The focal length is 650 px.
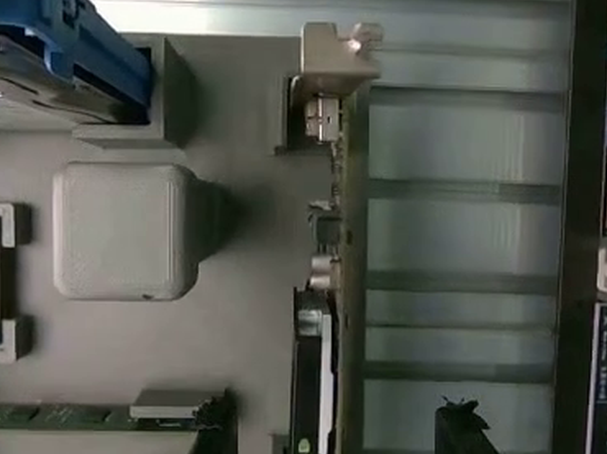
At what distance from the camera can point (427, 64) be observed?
0.276 m

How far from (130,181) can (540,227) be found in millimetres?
202

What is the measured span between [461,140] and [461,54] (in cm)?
3.6

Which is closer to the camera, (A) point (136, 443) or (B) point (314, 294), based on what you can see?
(B) point (314, 294)

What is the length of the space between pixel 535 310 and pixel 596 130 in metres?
0.080

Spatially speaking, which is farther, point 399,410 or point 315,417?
point 399,410

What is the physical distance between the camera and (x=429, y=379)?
28.4 cm

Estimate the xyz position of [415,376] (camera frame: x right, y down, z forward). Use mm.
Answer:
(49, 66, 284)

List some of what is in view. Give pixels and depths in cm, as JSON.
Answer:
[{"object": "green memory stick", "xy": [40, 412], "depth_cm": 26.5}, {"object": "pale silver bracket", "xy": [338, 76], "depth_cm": 15.6}, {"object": "gpu", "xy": [317, 371], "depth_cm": 20.0}]

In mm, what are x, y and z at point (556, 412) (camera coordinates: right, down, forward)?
(106, 78, 269)

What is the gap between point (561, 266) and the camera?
10.46 inches

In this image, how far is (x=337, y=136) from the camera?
0.193 metres

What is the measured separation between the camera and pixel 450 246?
28.1 cm

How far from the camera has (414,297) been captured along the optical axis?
0.924ft

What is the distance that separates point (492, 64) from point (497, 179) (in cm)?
4.9

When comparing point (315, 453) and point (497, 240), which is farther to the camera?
point (497, 240)

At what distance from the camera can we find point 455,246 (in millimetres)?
281

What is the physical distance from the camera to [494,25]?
27.5cm
